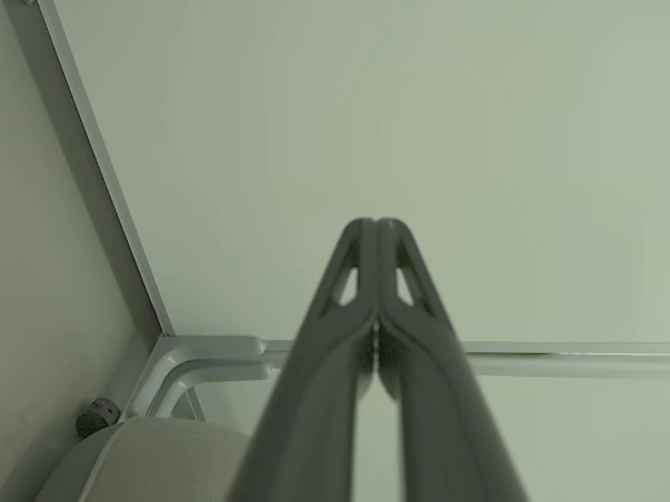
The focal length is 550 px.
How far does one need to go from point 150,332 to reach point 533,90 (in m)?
0.794

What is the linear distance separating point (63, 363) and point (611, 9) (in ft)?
2.754

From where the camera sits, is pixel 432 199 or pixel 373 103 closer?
pixel 373 103

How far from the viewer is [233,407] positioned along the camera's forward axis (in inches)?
43.26

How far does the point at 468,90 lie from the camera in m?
0.634

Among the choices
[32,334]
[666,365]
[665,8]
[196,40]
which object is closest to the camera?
[665,8]

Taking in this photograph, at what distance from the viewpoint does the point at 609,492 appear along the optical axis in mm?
1076

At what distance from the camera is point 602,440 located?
98.0 centimetres

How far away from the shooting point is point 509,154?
0.681 meters

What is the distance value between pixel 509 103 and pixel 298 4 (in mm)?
275

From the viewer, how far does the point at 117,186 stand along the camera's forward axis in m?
0.788

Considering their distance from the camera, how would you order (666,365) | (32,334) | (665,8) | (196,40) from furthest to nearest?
1. (666,365)
2. (32,334)
3. (196,40)
4. (665,8)

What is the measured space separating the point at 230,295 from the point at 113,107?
0.348 m

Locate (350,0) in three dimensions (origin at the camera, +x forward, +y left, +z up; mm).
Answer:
(587, -19, 280)

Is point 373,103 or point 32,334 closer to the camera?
point 373,103

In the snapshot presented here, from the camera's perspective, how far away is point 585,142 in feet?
2.137

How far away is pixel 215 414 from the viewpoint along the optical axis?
1116mm

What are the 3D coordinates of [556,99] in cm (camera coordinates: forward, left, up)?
(62.3, -26.5, 18.1)

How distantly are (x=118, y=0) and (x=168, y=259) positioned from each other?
39.3cm

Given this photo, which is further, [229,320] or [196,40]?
[229,320]

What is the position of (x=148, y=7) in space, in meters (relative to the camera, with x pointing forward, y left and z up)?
(0.619, 0.216, 0.284)

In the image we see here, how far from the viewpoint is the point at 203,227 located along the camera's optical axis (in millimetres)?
818

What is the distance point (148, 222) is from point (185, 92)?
229 millimetres
